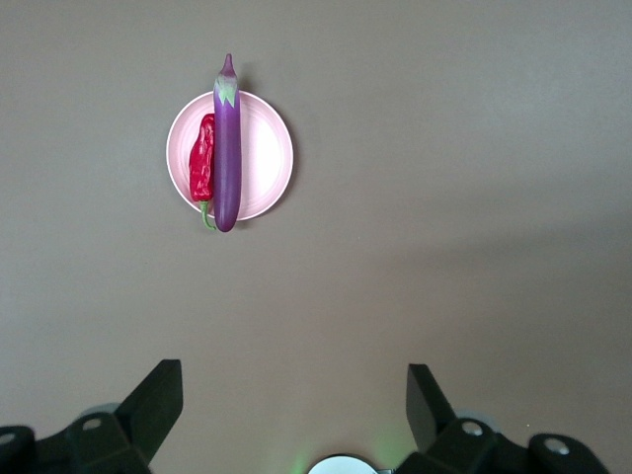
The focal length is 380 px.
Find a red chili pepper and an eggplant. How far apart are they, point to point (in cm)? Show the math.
Red chili pepper: at (200, 158), depth ≈ 56.9 cm
Eggplant: at (227, 180), depth ≈ 56.0 cm
Difference in the image plane ≈ 5.4 cm
Depth difference = 56.9 - 56.0 = 0.9 cm
Distance = √(difference in the image plane² + depth difference²) = √(5.4² + 0.9²) = 5.5 cm
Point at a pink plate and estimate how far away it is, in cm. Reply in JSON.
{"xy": [267, 142], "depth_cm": 59.8}
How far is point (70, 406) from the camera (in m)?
0.71
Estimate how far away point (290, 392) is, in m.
0.69
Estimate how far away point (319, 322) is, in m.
0.66
